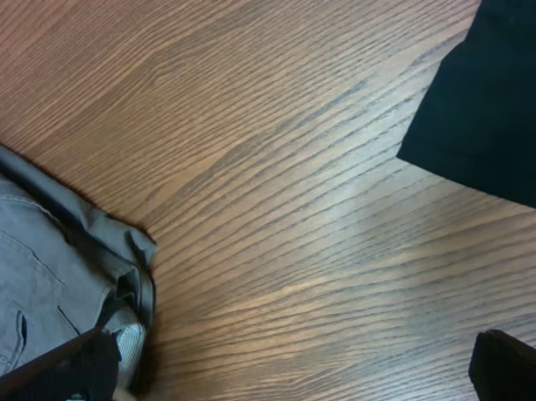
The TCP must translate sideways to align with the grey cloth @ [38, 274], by 25.4 cm left.
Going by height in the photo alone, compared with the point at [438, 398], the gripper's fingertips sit higher.
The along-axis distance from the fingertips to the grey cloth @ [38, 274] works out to 23.7 cm.
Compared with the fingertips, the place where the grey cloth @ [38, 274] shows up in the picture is higher.
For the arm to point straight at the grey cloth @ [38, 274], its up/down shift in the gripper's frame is 14.1 cm down.
